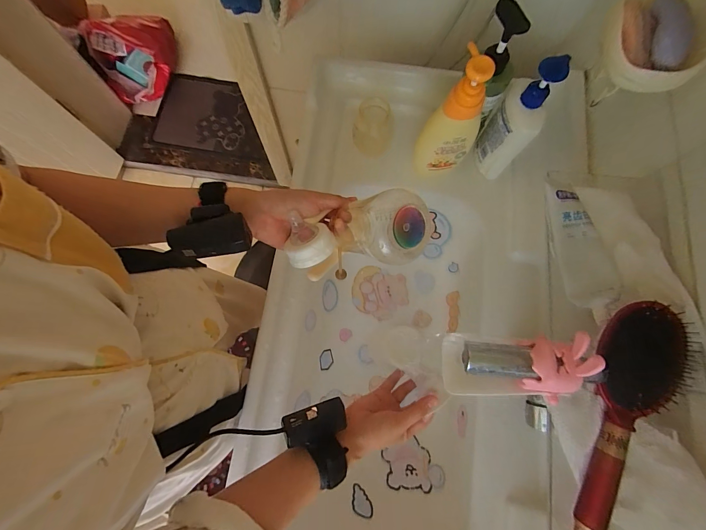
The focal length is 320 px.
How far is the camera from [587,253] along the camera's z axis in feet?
1.236

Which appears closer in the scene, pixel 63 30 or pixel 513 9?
pixel 513 9

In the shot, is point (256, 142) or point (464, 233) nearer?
point (464, 233)

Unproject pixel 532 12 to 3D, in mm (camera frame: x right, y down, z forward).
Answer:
(328, -462, 580)

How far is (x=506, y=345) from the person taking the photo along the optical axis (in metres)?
0.292

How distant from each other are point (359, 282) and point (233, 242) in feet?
1.205

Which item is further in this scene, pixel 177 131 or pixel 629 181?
pixel 177 131

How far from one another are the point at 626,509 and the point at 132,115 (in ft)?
6.058

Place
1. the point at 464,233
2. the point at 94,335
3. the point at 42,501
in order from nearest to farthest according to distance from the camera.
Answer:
the point at 42,501
the point at 94,335
the point at 464,233

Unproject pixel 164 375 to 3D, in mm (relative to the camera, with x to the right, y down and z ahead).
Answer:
(-185, 109, 312)

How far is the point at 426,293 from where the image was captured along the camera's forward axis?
0.643 metres

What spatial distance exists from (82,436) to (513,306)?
593mm

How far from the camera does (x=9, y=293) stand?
17.5cm

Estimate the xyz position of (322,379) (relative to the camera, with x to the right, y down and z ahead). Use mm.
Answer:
(-55, 205, 567)

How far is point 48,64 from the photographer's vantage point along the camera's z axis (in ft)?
3.472

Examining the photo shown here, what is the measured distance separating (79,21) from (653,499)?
1988mm

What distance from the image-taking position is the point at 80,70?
1.128 meters

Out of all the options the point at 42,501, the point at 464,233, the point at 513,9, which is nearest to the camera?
the point at 42,501

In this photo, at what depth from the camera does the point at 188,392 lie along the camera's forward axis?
0.336m

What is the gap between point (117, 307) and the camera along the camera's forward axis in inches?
9.22

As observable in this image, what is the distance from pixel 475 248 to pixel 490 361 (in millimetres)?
358

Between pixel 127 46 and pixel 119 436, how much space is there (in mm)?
1627

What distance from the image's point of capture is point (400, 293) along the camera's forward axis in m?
0.650
